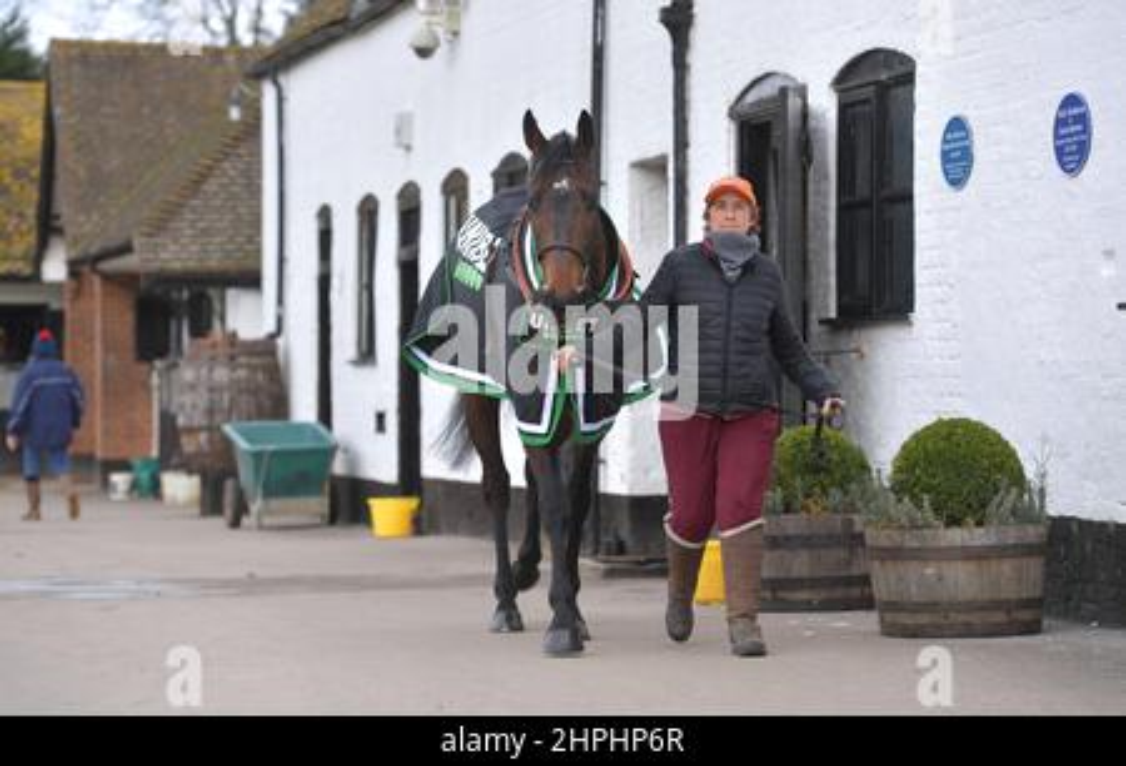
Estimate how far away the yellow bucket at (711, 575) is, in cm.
1435.2
